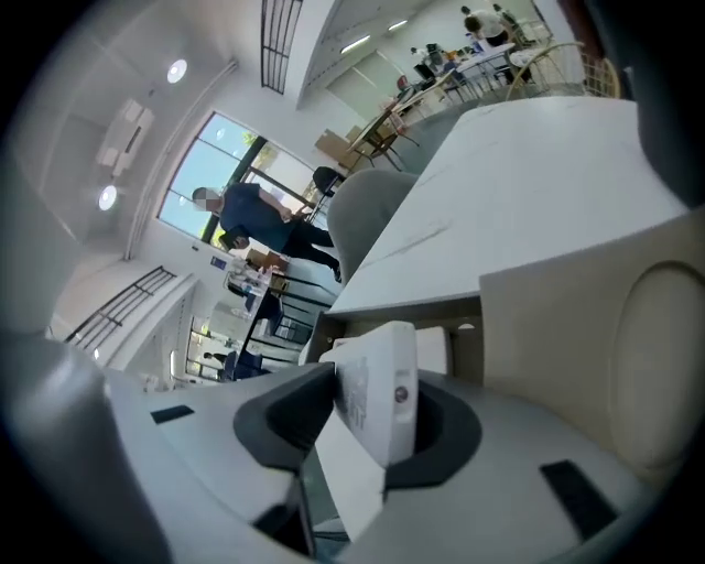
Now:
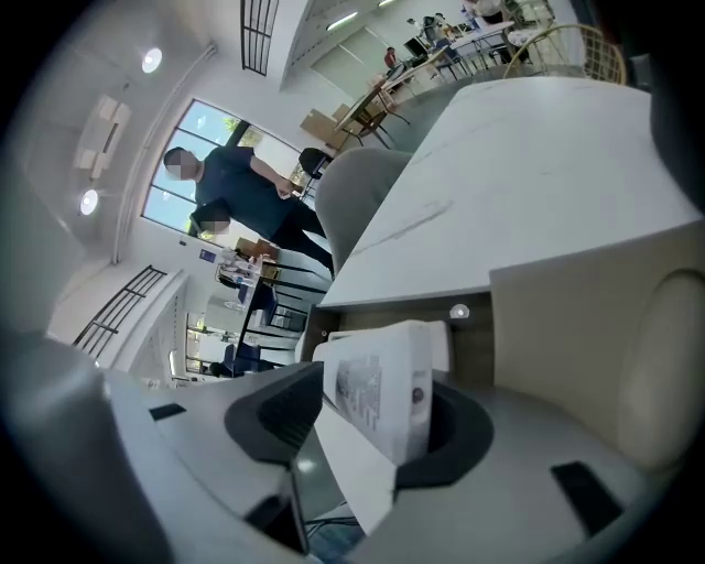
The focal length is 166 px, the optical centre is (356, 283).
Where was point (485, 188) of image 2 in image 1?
[483, 207]
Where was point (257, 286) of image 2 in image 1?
[264, 296]
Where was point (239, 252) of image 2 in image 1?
[249, 262]
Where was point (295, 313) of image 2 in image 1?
[300, 325]
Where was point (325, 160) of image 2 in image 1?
[337, 179]
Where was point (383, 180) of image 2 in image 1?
[392, 199]
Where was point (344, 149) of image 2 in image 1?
[356, 169]
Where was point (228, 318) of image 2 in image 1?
[233, 325]
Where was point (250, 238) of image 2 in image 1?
[261, 250]
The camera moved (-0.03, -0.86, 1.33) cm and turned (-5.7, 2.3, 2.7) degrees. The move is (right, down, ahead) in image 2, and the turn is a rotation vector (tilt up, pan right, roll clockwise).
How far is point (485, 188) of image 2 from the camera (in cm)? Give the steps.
Same point in image 1: (483, 207)
Lens distortion: too large to triangulate
Estimated depth: about 12.6 cm
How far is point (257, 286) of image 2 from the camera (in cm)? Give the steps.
Same point in image 1: (264, 296)
Lens distortion: too large to triangulate
Estimated depth: about 129.8 cm
